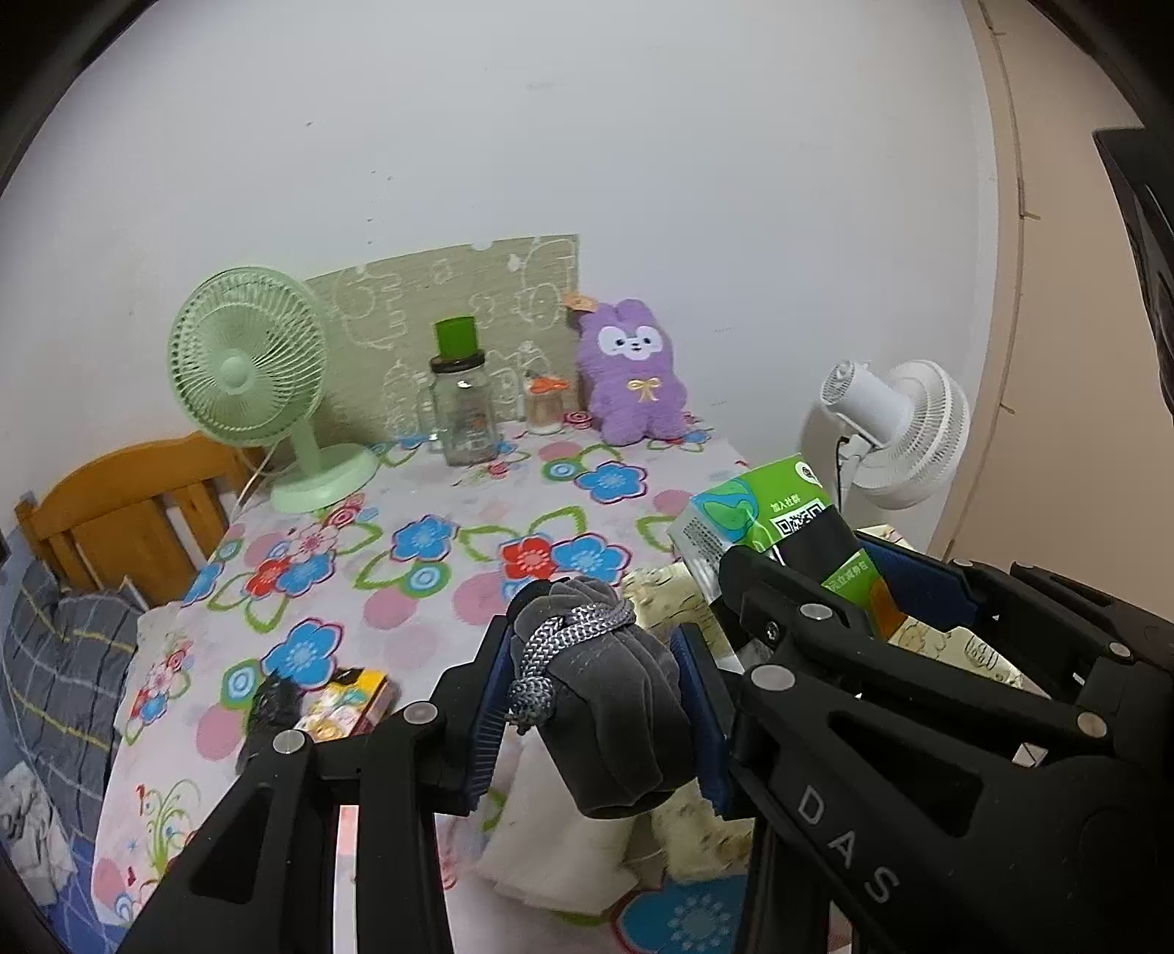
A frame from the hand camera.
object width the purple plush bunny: 0.117 meters
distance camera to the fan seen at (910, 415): 0.620 meters
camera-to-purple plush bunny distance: 0.582 meters
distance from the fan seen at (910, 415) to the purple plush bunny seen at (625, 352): 0.505 meters
